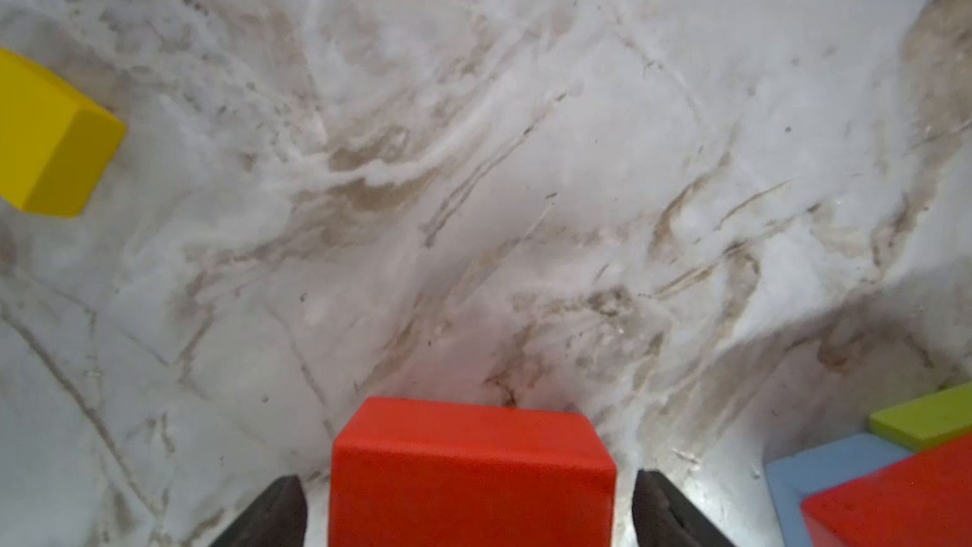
> To bring the loose red block @ (474, 517) toward the yellow cube @ (24, 131), should the gripper drag it leftward in the image?
yes
> If tape were laid horizontally from the left edge of the picture, which would it reach using less tape, the yellow cube @ (24, 131) or the loose red block @ (474, 517)?
the yellow cube
